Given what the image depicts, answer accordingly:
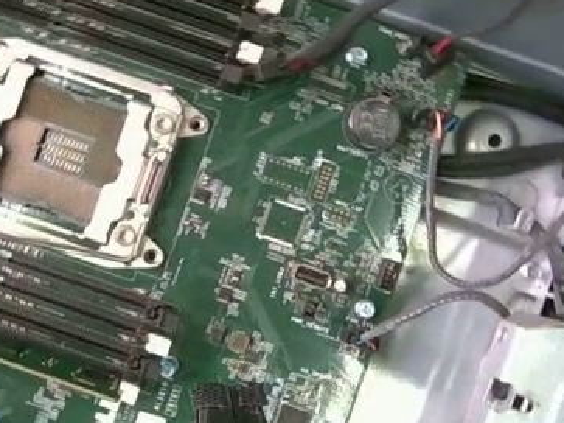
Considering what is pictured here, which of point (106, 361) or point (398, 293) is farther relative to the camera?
point (398, 293)

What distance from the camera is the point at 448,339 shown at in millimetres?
262

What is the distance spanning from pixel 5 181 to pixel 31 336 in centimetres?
6.4

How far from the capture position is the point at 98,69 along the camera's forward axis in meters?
0.241

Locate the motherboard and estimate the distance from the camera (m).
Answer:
(280, 207), 0.251 m

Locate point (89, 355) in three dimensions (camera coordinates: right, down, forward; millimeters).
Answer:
(-77, 57, 235)

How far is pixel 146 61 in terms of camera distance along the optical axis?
0.797 ft

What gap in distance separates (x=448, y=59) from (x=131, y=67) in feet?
0.415

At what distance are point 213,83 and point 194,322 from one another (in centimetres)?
9.7

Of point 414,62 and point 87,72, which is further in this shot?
point 414,62

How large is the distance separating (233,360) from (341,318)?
0.153 feet

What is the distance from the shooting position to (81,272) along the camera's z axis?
239 millimetres

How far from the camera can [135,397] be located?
24.3 cm

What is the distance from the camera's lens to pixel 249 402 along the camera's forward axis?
0.475 feet

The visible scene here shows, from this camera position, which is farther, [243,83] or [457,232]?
[457,232]

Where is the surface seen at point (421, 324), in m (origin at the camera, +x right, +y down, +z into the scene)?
(0.057, 0.047, 0.261)

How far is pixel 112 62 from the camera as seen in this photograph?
0.800 feet

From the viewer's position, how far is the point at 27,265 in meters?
0.234
